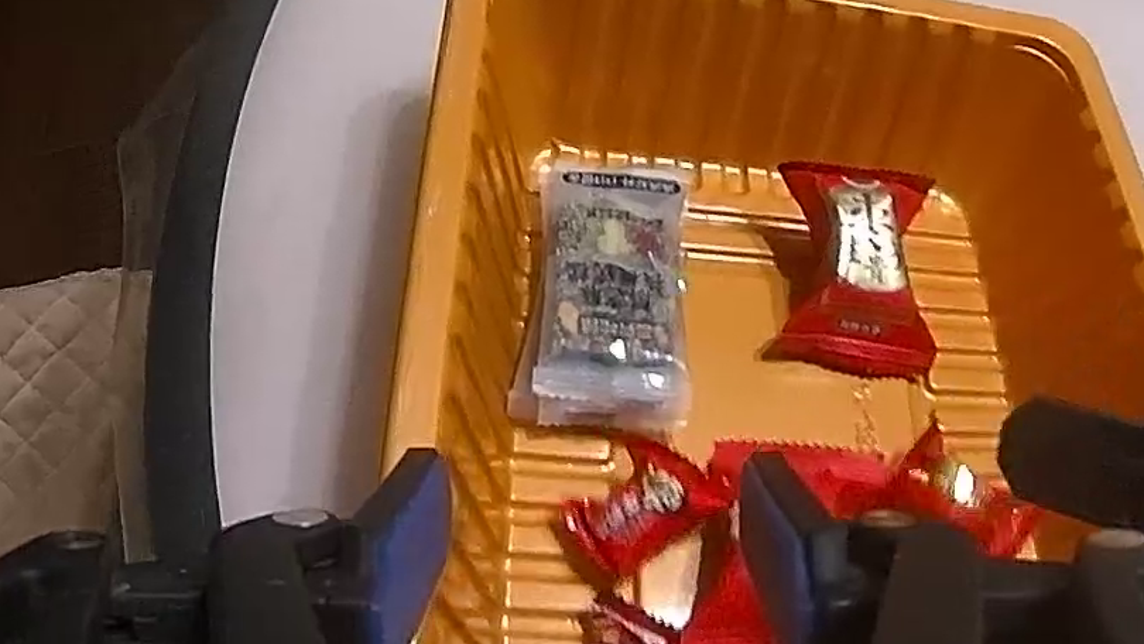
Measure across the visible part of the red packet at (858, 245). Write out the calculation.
Actual size ≈ 6.3 cm
Edge pixels: (852, 373), (862, 170)
Size in pixels = sqrt((862 - 852)^2 + (373 - 170)^2) = 203 px
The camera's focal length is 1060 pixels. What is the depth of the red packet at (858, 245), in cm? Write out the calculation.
Depth = focal length * actual size / size in pixels = 1060 * 6.3 / 203 = 32.9 cm
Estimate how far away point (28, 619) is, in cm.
7.9
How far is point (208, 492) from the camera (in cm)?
26.6
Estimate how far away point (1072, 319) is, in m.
0.302
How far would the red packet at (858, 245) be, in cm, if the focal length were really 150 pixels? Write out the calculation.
Depth = focal length * actual size / size in pixels = 150 * 6.3 / 203 = 4.7 cm
